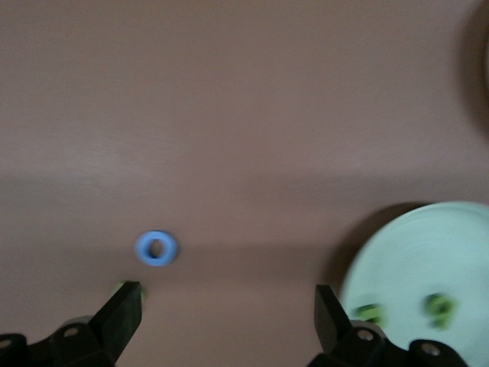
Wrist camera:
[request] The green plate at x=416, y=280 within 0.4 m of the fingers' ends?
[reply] Yes.
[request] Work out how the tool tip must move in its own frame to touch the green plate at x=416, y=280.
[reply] 0.179 m to the right; 0.042 m down; 0.125 m forward.
